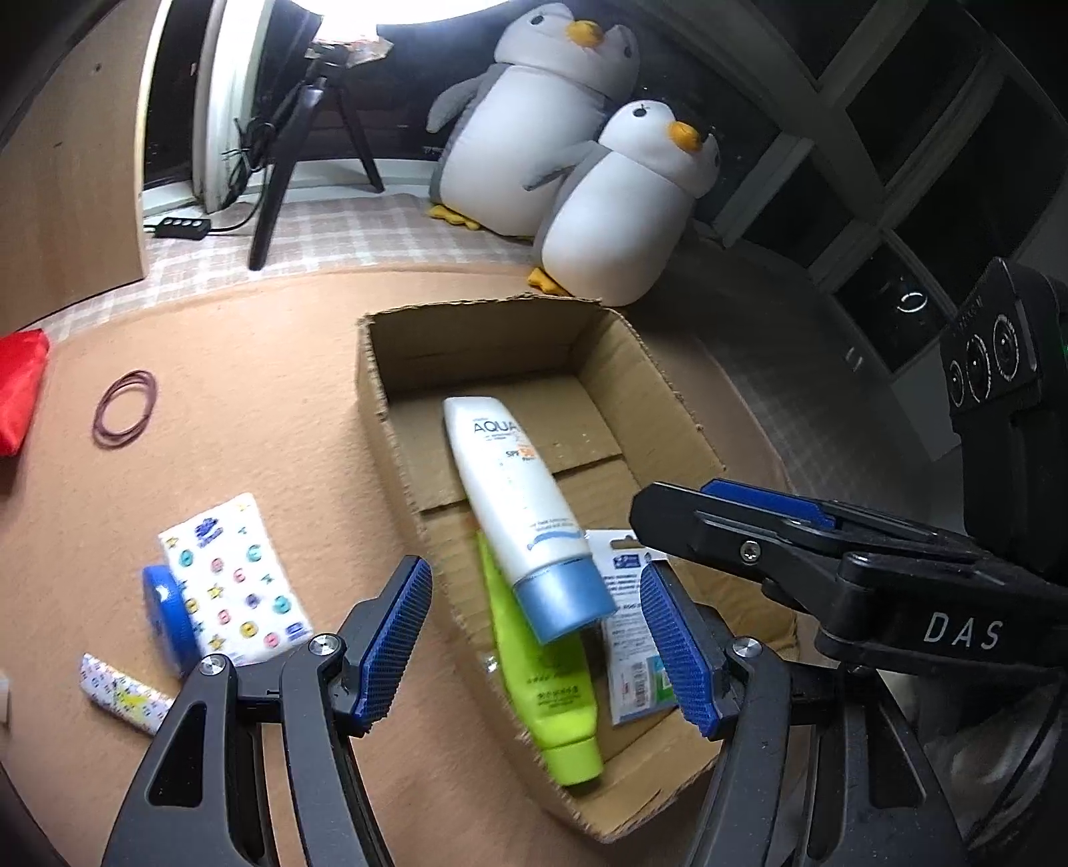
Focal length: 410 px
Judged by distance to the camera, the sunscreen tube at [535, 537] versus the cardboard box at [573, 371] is closer.
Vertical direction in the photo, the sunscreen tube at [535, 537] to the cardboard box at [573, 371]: up.
